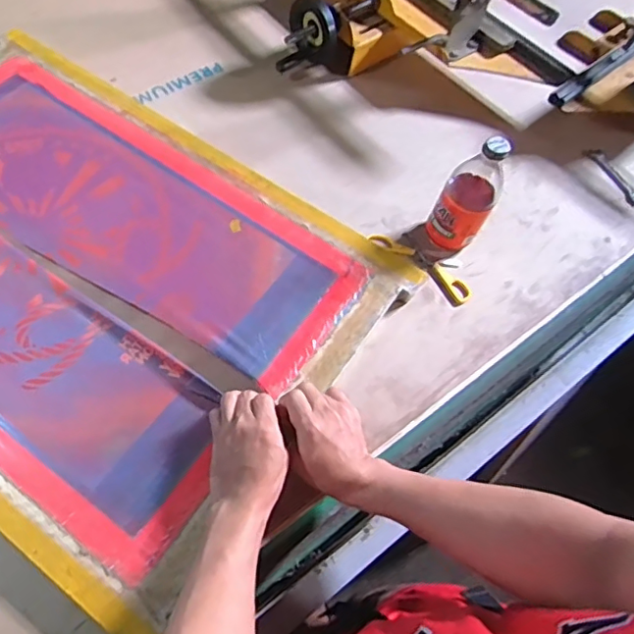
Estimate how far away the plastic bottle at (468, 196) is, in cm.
69.8
